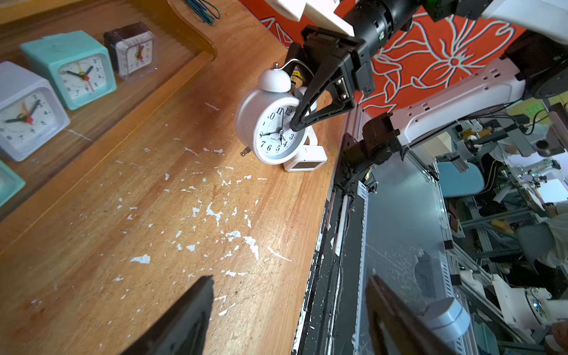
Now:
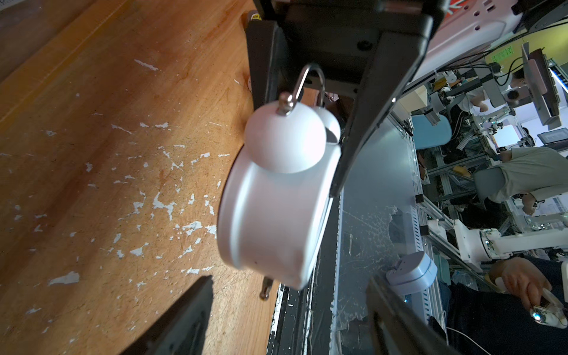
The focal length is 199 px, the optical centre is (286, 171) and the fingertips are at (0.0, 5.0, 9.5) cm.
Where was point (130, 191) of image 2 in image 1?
[191, 199]
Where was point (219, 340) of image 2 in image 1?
[246, 344]
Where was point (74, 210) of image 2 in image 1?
[154, 207]
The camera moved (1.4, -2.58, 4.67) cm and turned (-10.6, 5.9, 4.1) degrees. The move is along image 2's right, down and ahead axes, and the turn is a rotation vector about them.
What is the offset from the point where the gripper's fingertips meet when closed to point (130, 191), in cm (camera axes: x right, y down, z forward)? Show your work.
In image 1: (191, 199)
Lens distortion: small
Without the rotation = (191, 199) rotated by (10.6, -5.9, -4.1) degrees = (167, 170)
Parallax in x = 167 - 130 = 37 px
Pixels from centre = 167 - 286 = -119 px
Depth = (focal length · move right - pixels from centre · move ahead) / parallax = (199 · 1.4 - (-119) · 4.67) / 37 = (278.6 - (-555.73)) / 37 = 834.33 / 37 = 22.5 cm
Right of the camera ≈ -17.8 cm
Down from the camera ≈ 2.1 cm
From the fingertips = (right, down, depth) - fingertips = (-17.8, 2.1, 22.5) - (0.0, 5.0, 9.5) = (-17.8, -2.9, 13.0) cm
If I closed now, would that point be between the fingertips? no
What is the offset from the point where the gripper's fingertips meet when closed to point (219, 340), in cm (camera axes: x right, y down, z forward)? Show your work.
In image 1: (246, 344)
Lens distortion: small
Without the rotation = (246, 344) rotated by (10.6, -5.9, -4.1) degrees = (241, 293)
Parallax in y = 293 - 340 = -47 px
Pixels from centre = 293 - 171 = 122 px
Depth = (focal length · move down - pixels from centre · move ahead) / parallax = (199 · (-2.58) - 122 · 4.67) / (-47) = (-513.42 - 569.74) / (-47) = -1083.16 / (-47) = 23.0 cm
Right of the camera ≈ -7.9 cm
Down from the camera ≈ 18.3 cm
From the fingertips = (right, down, depth) - fingertips = (-7.9, 18.3, 23.0) - (0.0, 5.0, 9.5) = (-7.9, 13.3, 13.5) cm
If I closed now, would that point be between the fingertips? no
